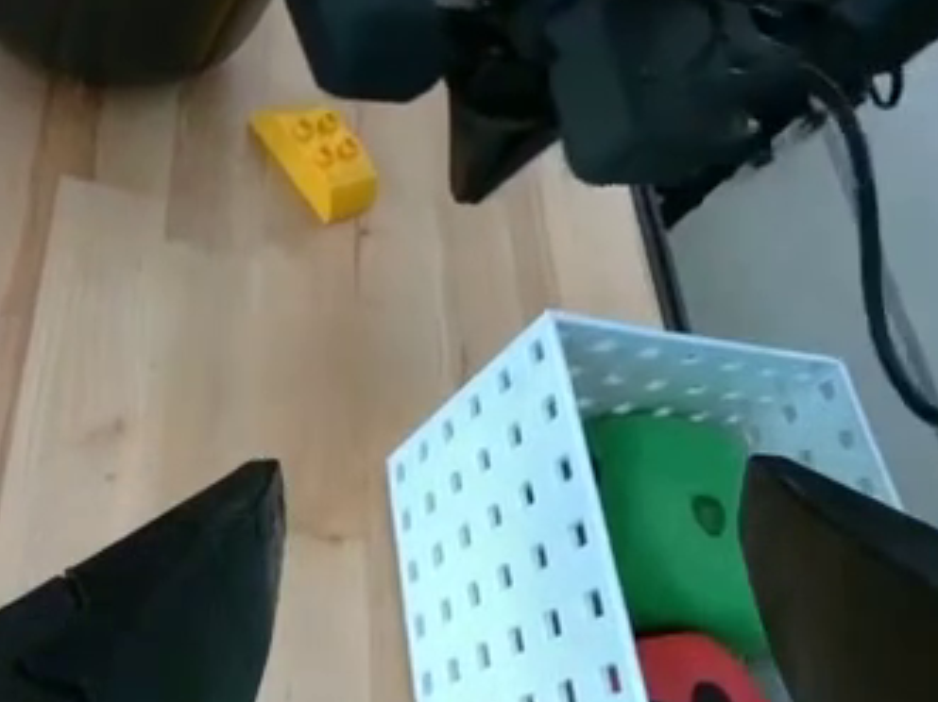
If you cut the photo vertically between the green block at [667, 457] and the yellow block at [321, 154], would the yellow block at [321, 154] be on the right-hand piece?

no

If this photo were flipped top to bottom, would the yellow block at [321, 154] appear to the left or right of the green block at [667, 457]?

left

